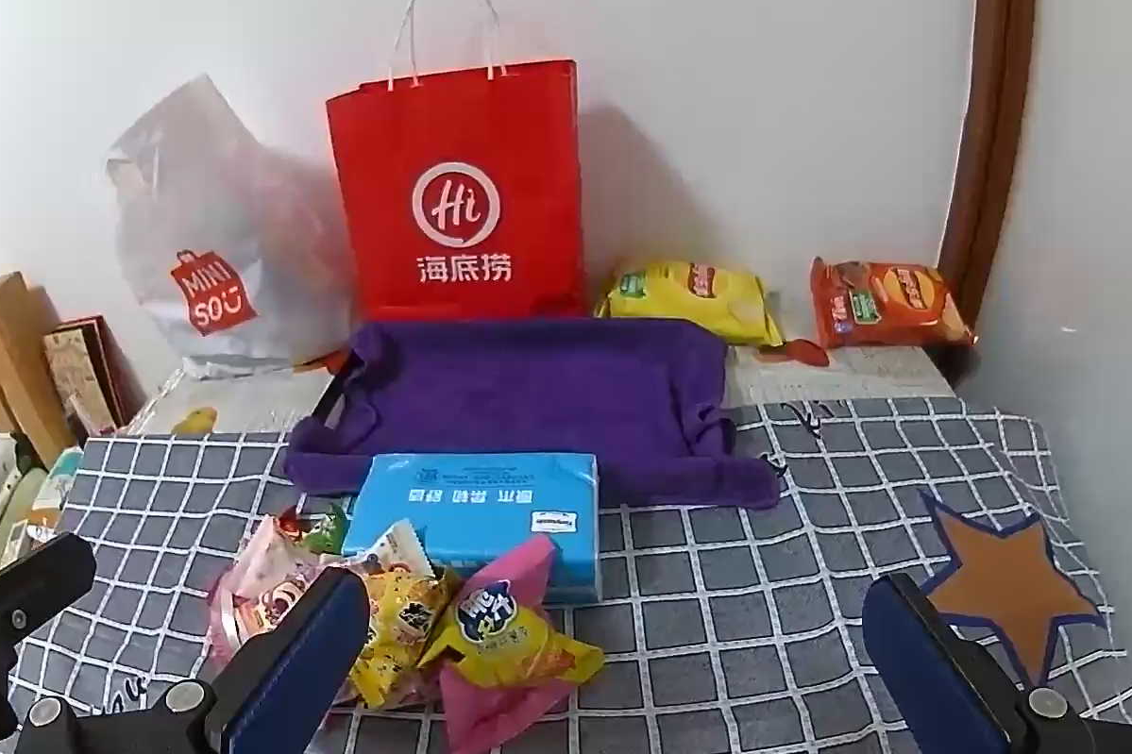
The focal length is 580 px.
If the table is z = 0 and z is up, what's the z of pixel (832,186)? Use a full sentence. Relative to the table, the height of pixel (832,186) is 142 mm.
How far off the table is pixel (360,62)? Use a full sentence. Pixel (360,62) is 294 mm above the table.
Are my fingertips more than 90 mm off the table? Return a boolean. True
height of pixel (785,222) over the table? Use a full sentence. Relative to the table, the height of pixel (785,222) is 94 mm.
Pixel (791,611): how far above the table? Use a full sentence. Relative to the table, the height of pixel (791,611) is 0 mm.
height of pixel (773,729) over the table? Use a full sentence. Pixel (773,729) is 0 mm above the table.
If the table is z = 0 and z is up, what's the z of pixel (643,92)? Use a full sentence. Relative to the table, the height of pixel (643,92) is 237 mm.
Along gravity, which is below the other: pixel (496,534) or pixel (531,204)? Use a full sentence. The one that's lower is pixel (496,534).
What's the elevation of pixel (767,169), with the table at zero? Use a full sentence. Measured up from the table, pixel (767,169) is at 156 mm.
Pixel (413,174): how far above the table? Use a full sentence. Relative to the table, the height of pixel (413,174) is 185 mm.
